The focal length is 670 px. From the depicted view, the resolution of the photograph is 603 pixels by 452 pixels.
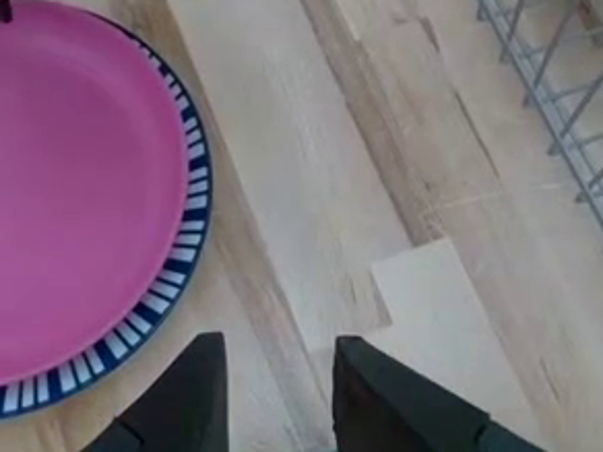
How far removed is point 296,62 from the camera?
0.38 meters

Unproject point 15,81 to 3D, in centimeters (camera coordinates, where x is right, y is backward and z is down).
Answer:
(-14.9, -33.7, -7.5)

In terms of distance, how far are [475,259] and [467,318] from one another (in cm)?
3.1

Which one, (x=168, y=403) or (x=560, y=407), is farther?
(x=560, y=407)

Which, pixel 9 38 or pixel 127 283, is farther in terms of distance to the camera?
pixel 9 38

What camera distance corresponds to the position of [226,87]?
36.9 centimetres

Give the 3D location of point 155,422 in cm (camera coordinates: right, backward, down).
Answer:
(-1.6, -7.2, 2.1)

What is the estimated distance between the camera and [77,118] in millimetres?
331

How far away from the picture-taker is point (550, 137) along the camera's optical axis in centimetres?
37.0

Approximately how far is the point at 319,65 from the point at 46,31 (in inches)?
5.75

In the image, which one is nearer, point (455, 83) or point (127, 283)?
point (127, 283)

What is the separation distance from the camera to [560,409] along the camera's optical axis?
1.064 ft

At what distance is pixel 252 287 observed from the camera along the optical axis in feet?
1.09

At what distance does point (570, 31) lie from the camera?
1.283 ft

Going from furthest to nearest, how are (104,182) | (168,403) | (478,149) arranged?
(478,149), (104,182), (168,403)

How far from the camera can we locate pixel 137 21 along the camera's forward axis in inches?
14.93

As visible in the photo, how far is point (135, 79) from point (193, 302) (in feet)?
0.38

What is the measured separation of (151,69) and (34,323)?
0.13 m

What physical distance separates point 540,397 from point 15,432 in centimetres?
24.8

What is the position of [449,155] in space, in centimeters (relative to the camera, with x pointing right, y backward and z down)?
(7.5, -36.3, -3.6)

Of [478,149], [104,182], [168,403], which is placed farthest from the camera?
[478,149]

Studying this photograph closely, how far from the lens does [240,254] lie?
338 mm

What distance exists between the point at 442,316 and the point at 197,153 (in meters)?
0.14
